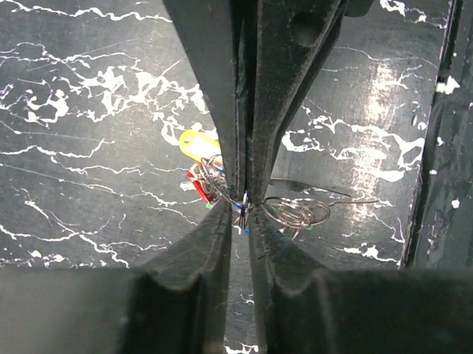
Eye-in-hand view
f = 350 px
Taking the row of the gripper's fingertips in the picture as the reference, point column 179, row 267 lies below it.
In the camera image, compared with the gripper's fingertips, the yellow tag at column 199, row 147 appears higher.
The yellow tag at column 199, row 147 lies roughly 0.15 m from the fingertips.
